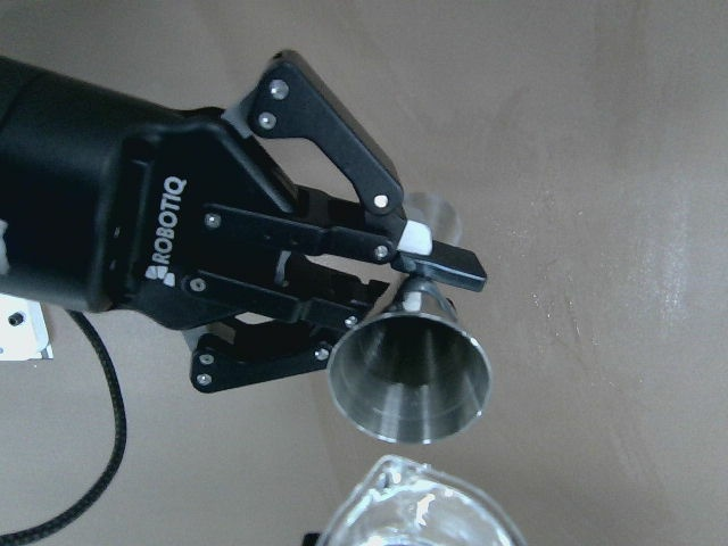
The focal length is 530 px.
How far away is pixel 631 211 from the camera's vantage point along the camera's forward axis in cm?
35.5

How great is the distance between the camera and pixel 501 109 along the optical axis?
351mm

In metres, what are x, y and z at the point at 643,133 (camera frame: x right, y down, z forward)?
(0.180, -0.089, 0.341)

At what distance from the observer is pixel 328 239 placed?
0.561ft

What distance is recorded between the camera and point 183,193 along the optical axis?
163mm

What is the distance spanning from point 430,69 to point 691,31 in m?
0.16

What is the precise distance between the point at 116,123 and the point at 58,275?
4.9 centimetres

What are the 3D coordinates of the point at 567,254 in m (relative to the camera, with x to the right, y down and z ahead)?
(0.142, -0.012, 0.371)

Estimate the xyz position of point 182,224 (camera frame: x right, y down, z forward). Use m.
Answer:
(-0.058, -0.015, 0.168)

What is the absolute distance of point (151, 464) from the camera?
0.49 metres

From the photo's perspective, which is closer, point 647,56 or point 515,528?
point 647,56

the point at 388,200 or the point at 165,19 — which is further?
the point at 165,19

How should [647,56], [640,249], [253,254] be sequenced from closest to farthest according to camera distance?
[253,254] < [647,56] < [640,249]

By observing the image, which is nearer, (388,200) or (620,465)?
(388,200)

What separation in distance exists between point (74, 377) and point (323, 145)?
0.43 metres

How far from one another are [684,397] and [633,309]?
0.08 m

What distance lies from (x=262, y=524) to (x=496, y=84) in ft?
1.39

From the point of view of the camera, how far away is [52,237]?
0.15 m

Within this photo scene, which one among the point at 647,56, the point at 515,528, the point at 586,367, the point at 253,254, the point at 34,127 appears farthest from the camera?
the point at 515,528

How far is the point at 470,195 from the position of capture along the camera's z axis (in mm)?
370

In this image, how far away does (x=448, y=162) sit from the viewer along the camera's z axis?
367mm

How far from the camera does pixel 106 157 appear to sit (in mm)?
148

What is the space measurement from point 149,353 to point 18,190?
13.16 inches
